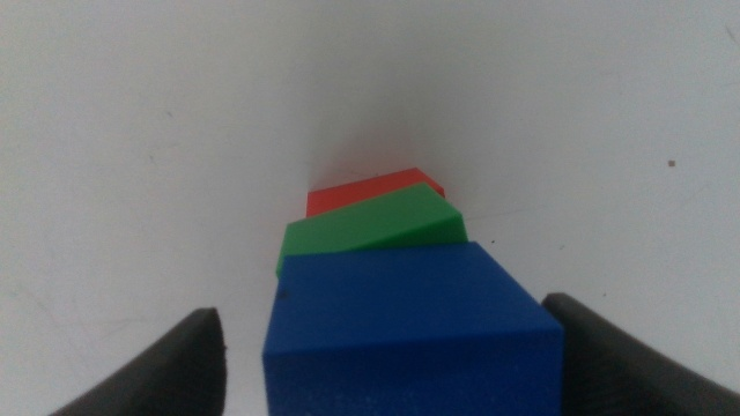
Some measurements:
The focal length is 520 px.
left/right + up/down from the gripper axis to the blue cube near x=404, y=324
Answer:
Right 0.1 inches, then up 0.4 inches
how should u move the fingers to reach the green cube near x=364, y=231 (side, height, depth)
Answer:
Left 0.2 inches, then up 0.2 inches, then forward 1.8 inches
